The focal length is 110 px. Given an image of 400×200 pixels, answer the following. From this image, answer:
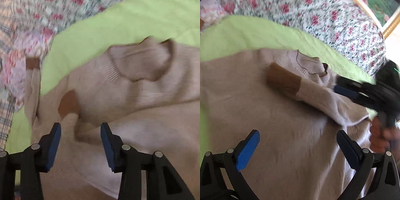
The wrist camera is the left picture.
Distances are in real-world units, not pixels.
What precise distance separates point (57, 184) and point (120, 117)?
170mm

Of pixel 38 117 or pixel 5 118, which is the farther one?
pixel 5 118

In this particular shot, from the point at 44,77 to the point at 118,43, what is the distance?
1.045 feet

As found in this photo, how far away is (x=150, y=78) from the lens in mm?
167

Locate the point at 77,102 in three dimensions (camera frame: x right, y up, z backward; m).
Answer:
(-0.046, -0.006, -0.231)

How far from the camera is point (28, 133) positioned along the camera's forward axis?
30.4 cm

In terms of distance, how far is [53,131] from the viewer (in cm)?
9.5

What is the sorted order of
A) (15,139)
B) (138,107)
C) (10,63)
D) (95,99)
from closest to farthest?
(138,107), (95,99), (15,139), (10,63)

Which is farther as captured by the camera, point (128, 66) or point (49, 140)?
point (128, 66)

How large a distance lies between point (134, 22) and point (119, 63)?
0.113 metres

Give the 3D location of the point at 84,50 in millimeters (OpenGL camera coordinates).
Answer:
(-39, 138, -292)

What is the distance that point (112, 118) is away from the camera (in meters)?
0.174

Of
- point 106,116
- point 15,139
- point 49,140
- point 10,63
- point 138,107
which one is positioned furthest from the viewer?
point 10,63

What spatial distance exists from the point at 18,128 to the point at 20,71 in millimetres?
279

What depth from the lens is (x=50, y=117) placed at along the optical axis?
0.869 feet

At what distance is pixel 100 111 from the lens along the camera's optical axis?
0.634ft

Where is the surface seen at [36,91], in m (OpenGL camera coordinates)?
(-0.238, 0.032, -0.382)

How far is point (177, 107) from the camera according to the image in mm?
124

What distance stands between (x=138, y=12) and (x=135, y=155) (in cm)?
28.4

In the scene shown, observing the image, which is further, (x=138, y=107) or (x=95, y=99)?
(x=95, y=99)

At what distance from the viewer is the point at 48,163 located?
0.199ft

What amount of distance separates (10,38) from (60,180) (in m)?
0.703

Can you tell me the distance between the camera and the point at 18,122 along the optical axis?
0.393 m
